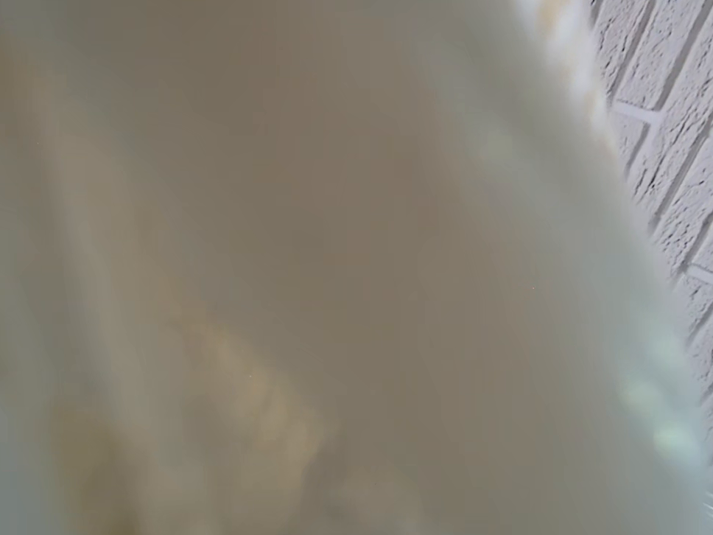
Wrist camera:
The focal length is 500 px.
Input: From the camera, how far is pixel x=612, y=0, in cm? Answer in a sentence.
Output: The camera is separated from pixel x=612, y=0 by 48.7 centimeters.
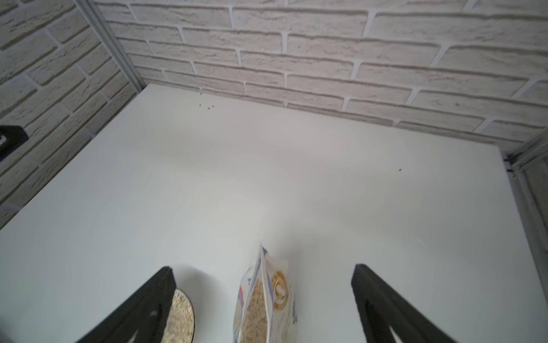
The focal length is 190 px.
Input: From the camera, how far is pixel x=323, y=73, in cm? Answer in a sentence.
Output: The camera is separated from pixel x=323, y=73 by 48.8 centimeters.
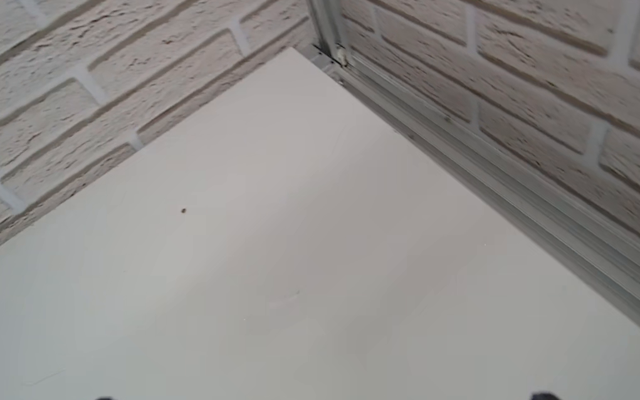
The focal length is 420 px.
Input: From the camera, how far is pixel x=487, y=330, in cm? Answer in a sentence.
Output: The camera is separated from pixel x=487, y=330 by 29.0 centimeters.
